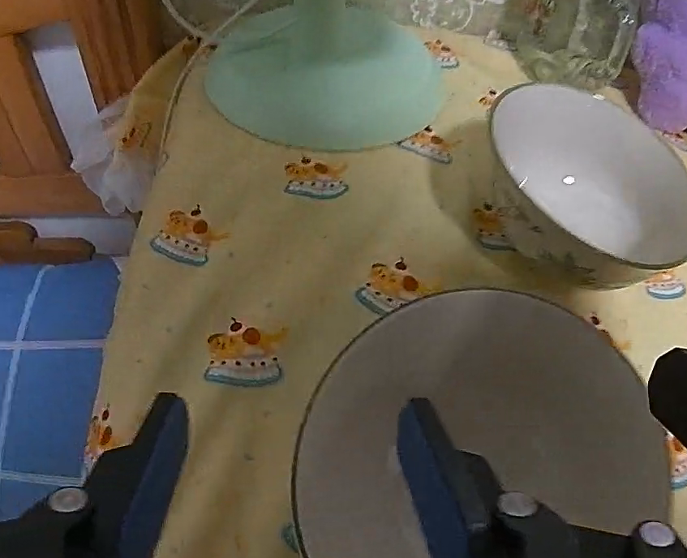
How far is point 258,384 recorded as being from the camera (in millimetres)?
211

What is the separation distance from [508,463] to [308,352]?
0.10m

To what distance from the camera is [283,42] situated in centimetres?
32.1

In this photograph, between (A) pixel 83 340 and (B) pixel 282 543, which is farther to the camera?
(A) pixel 83 340

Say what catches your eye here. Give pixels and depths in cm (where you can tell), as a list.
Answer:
- glass jar (578, 10)
- deep patterned bowl (594, 189): 26.4 cm
- yellow cloth (286, 278): 24.3 cm
- shallow white bowl (513, 375): 16.9 cm

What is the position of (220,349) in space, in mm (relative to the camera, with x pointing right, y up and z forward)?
(-55, -32, 218)

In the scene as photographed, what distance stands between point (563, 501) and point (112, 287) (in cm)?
54.8

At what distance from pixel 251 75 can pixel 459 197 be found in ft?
0.52

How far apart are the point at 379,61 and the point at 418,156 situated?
8.1 cm

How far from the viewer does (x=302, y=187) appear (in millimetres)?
277

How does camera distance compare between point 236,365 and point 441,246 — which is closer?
point 236,365

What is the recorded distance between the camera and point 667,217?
23.1 cm

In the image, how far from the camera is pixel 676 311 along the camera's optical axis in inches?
10.20

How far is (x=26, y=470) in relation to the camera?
1.379 ft

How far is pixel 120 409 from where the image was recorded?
19.7cm

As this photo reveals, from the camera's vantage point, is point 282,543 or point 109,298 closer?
point 282,543

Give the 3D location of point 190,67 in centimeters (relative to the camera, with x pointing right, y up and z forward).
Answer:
(-11.7, 16.7, 35.3)

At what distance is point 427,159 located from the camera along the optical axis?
302 mm
